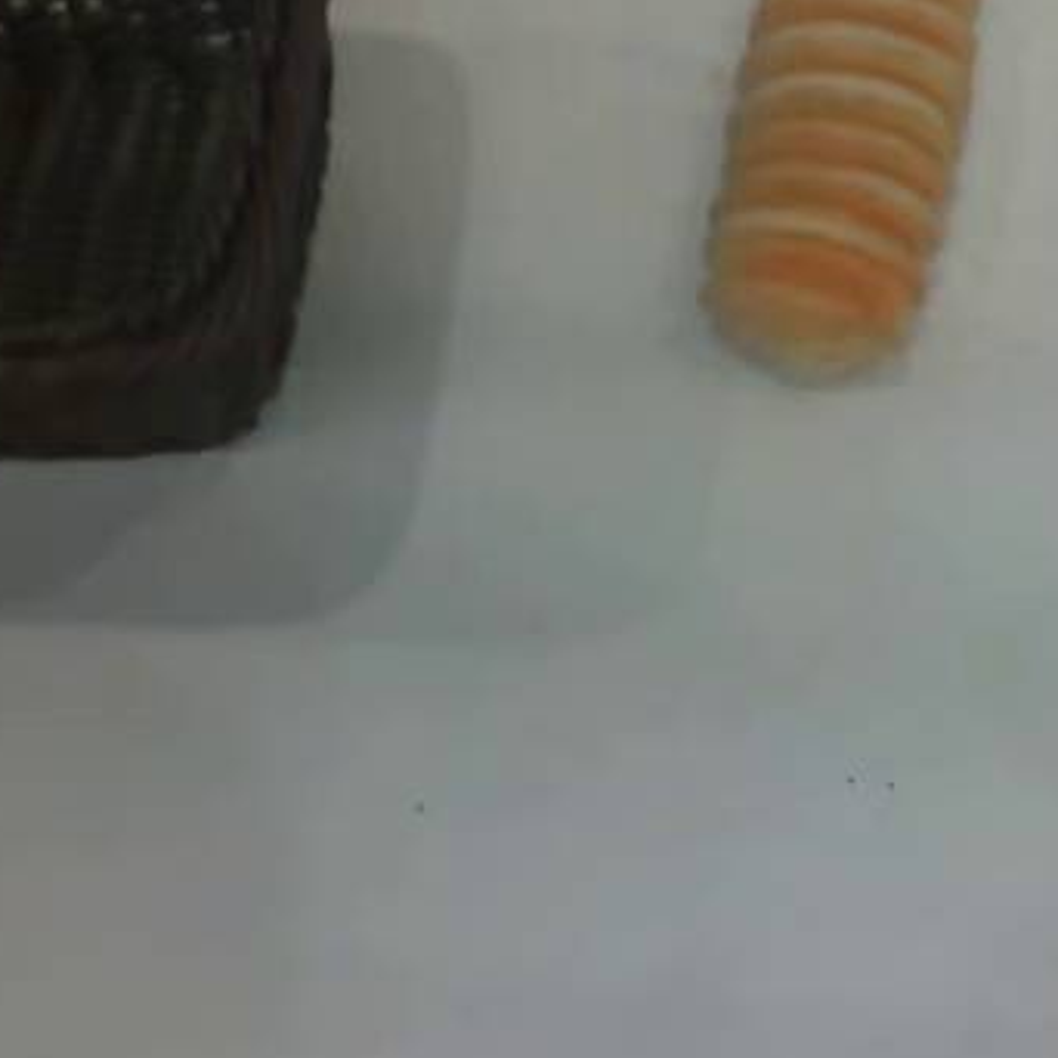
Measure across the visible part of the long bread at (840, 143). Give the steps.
True size ≈ 6.4 cm
Edge pixels: (727, 118), (956, 169)
Size in pixels = sqrt((956 - 727)^2 + (169 - 118)^2) = 235 px
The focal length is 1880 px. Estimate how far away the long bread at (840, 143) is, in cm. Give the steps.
Depth = focal length * true size / size in pixels = 1880 * 6.4 / 235 = 51.2 cm
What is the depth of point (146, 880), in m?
0.460
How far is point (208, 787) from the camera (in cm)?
47.0
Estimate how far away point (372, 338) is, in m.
0.527
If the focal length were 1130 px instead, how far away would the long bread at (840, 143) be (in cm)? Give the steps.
Depth = focal length * true size / size in pixels = 1130 * 6.4 / 235 = 30.8 cm
